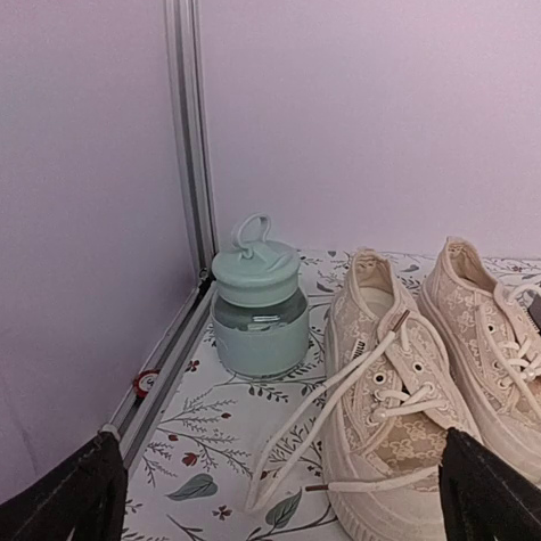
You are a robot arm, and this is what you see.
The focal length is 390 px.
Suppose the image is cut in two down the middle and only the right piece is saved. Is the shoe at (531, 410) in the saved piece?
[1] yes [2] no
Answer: [1] yes
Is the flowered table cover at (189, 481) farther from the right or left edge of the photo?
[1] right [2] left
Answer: [1] right
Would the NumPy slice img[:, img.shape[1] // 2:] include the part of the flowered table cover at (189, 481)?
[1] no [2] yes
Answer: [1] no
